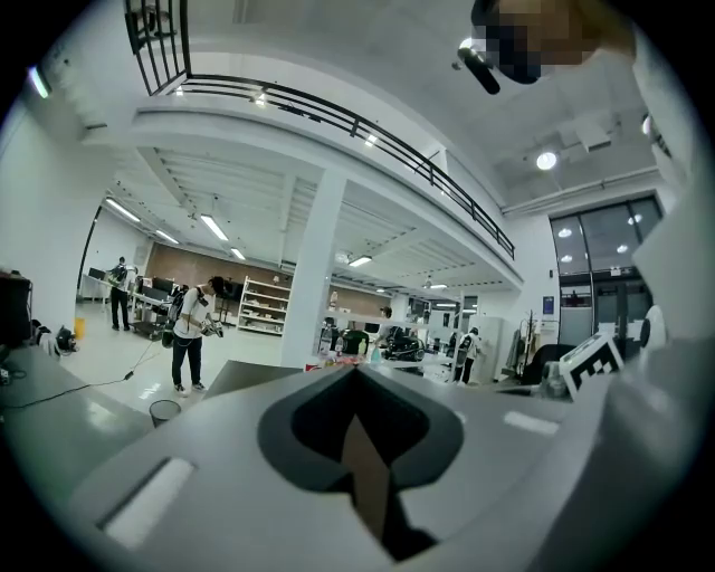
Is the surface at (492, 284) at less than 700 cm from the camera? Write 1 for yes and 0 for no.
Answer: 1
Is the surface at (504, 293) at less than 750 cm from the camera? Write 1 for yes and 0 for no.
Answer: 1
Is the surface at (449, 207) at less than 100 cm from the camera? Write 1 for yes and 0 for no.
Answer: 0
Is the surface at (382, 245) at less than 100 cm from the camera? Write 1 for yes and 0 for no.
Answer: 0
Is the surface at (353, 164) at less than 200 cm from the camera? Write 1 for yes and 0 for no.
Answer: 1
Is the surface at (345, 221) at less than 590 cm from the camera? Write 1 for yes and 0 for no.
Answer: 1
